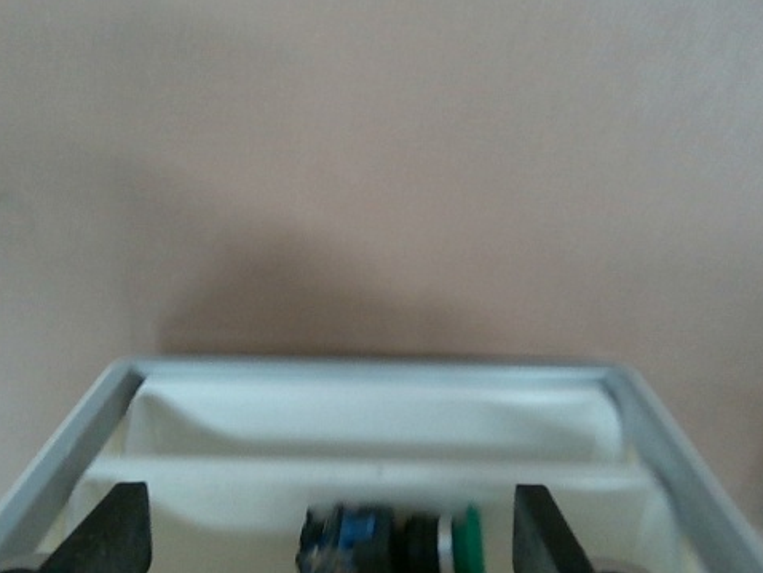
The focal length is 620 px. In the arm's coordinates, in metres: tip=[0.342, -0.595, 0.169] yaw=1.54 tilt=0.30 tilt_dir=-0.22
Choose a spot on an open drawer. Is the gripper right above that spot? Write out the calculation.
Open drawer: pixel (366, 441)
Spot straight below the gripper: (370, 279)
Offset right in the picture ~ -0.002 m
Offset up in the picture ~ -0.086 m
Picture right, in the arm's axes = (cos(yaw), sin(yaw)) = (cos(1.54), sin(1.54)) = (0.031, 1.000)
Picture up, in the arm's axes = (-sin(yaw), cos(yaw)) = (-1.000, 0.031)
Move = offset right * picture right + offset up * picture up = -0.002 * (0.031, 1.000) + (-0.086) * (-1.000, 0.031) = (0.086, -0.005) m
New position = tip + move = (0.342, -0.595) + (0.086, -0.005) = (0.428, -0.600) m
Distance to move = sqrt(0.086**2 + (-0.005)**2) = 0.086 m
Lined up (within 0.02 m)? 0.086 >= 0.02, so no
